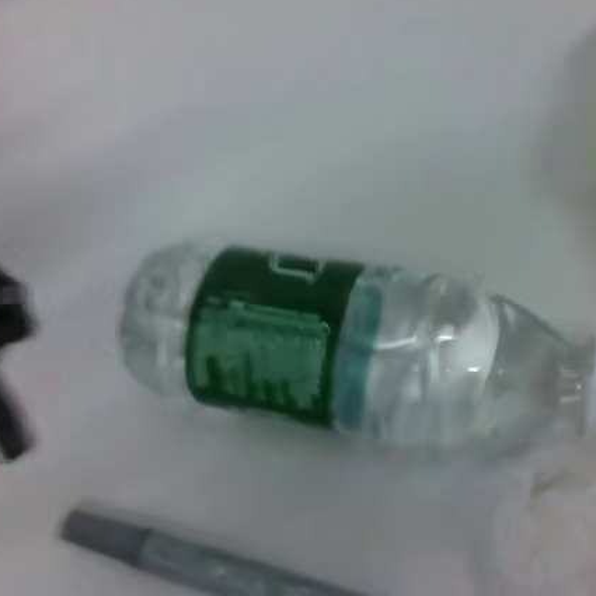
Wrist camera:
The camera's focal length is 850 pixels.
Input: What's the minimum gripper opening that fits around the green label at column 267, row 312? [millimetres] A rough figure will do.
Output: 51 millimetres
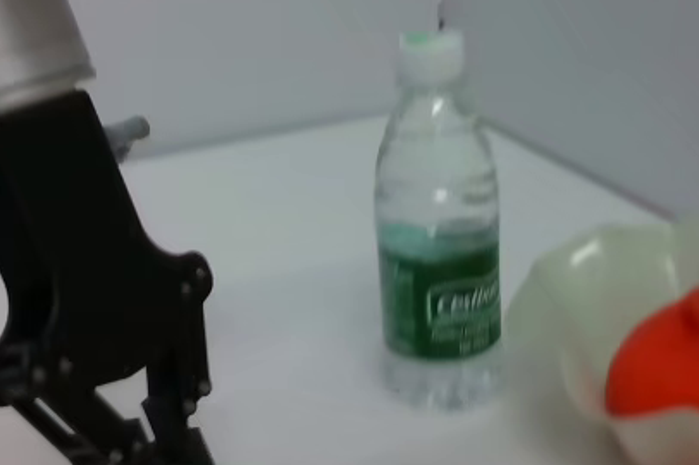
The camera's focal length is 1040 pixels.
Input: What's the minimum gripper opening that fits around the white cap at column 431, row 55? [millimetres] A rough figure will do.
Output: 28 millimetres
